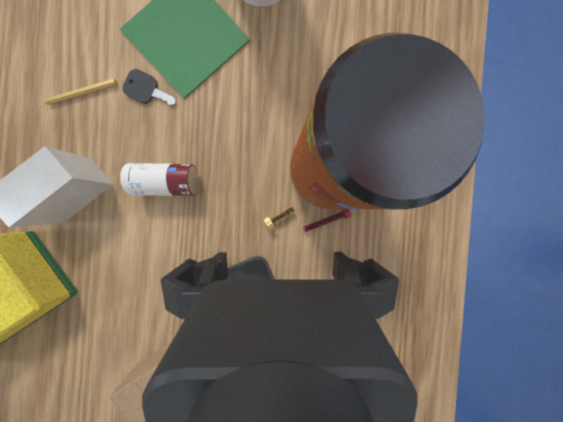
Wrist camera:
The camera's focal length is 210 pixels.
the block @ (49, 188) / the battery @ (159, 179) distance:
6.9 cm.
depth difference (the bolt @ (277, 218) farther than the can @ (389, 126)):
10.0 cm.
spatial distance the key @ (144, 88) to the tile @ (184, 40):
5.5 cm.
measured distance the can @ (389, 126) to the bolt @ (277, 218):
11.8 cm.
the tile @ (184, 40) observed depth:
18.4 cm.
